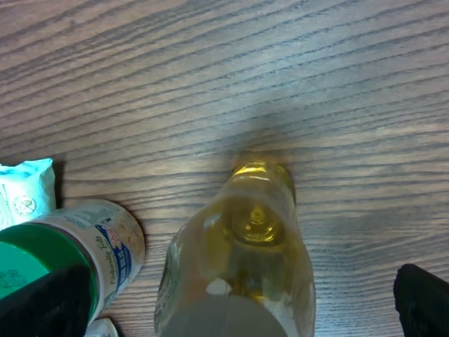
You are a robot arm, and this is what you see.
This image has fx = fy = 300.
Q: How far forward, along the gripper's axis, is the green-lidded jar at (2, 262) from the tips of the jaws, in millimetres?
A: About 31 mm, forward only.
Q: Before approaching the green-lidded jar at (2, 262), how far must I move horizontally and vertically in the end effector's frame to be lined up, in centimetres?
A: It's 11.0 cm left and 2.3 cm down.
